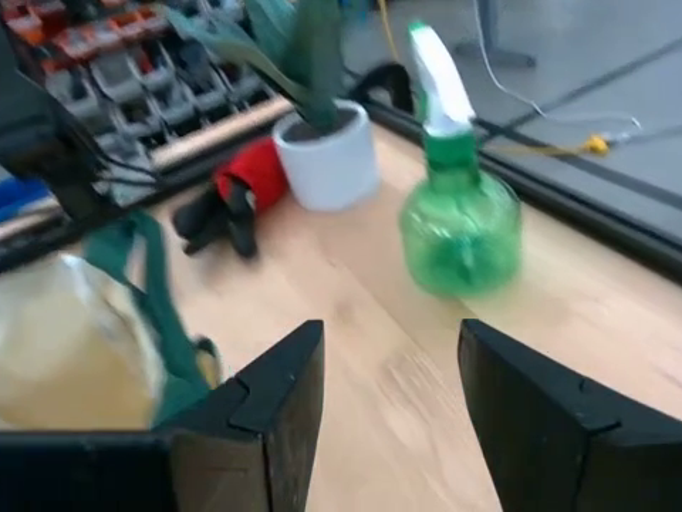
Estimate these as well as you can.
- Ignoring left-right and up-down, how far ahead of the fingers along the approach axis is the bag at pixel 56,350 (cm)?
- 10.6 cm
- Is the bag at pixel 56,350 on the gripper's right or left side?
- Left
